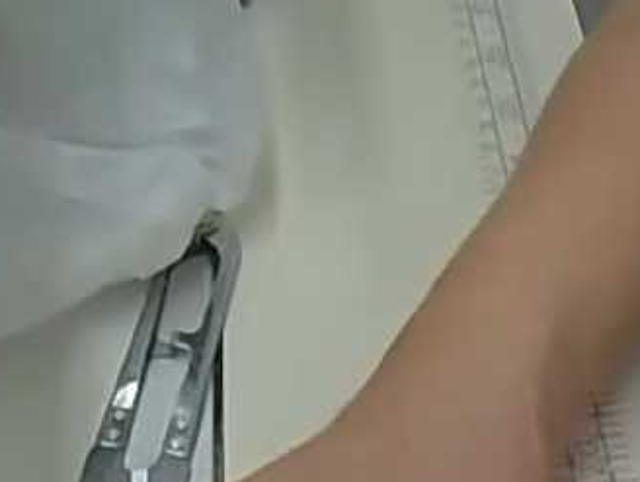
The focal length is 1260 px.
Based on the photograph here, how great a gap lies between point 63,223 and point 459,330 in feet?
0.37

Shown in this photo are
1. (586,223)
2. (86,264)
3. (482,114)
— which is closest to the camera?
(586,223)

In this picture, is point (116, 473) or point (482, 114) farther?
point (482, 114)

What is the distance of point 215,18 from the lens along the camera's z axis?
0.33m

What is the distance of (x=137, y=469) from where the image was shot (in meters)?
0.31

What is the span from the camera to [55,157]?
31.1 cm

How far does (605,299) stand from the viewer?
277 millimetres

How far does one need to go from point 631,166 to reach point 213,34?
115 mm

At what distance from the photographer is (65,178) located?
31.0 cm

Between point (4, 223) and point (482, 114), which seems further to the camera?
point (482, 114)

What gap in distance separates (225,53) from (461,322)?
12.6 cm

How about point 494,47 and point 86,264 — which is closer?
point 86,264

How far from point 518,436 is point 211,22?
0.493 feet

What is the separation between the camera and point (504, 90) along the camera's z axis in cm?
39.7

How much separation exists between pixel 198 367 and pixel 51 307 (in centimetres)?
4.1

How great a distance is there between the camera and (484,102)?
39.3cm

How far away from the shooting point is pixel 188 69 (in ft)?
1.12

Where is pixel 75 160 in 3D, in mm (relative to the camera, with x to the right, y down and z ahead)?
(-61, -20, 313)

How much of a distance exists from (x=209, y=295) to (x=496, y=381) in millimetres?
119

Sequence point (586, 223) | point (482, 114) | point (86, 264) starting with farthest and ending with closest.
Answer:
point (482, 114), point (86, 264), point (586, 223)

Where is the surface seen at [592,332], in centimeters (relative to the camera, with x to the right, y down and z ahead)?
(5.8, 2.0, 27.0)

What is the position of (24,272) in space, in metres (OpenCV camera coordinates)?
(-0.076, 0.008, 0.321)

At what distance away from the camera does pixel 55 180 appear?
0.31 metres
